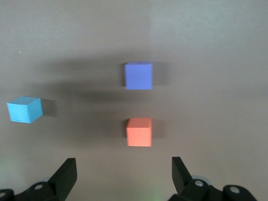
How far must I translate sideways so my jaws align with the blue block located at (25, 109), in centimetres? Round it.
left: 30 centimetres
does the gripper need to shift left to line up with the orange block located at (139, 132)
no
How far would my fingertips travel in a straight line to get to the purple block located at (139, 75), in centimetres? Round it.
about 25 centimetres
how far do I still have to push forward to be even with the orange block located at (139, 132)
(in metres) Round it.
about 0.27 metres
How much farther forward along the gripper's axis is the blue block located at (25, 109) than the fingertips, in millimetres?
about 300 millimetres
